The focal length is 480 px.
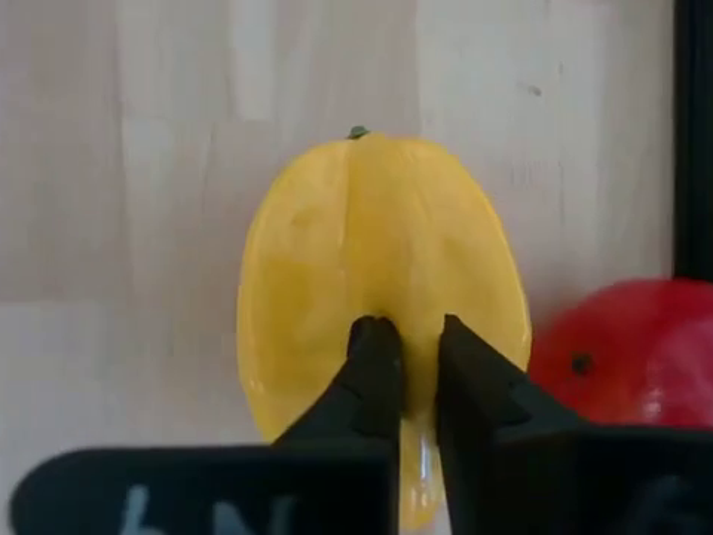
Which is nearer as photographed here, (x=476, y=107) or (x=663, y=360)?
(x=663, y=360)

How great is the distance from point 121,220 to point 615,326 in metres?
0.14

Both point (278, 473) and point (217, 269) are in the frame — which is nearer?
point (278, 473)

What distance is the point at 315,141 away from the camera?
5.60 inches

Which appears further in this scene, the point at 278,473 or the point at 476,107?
the point at 476,107

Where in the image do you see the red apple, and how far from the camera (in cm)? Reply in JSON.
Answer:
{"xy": [646, 357], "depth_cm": 12.1}

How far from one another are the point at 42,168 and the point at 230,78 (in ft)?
0.19

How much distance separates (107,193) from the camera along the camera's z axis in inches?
5.26

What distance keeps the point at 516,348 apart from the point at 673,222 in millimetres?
93

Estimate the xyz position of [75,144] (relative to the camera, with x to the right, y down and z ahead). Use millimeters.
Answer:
(-77, -34, 132)

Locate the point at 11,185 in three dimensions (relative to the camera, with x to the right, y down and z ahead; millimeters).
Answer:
(-93, -22, 130)

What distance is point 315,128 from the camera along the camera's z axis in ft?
0.47

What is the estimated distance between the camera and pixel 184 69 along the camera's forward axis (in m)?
0.14

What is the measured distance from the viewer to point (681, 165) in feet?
0.53

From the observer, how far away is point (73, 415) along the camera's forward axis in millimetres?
134

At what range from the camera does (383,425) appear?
0.06 meters

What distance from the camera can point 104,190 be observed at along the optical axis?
0.438 ft
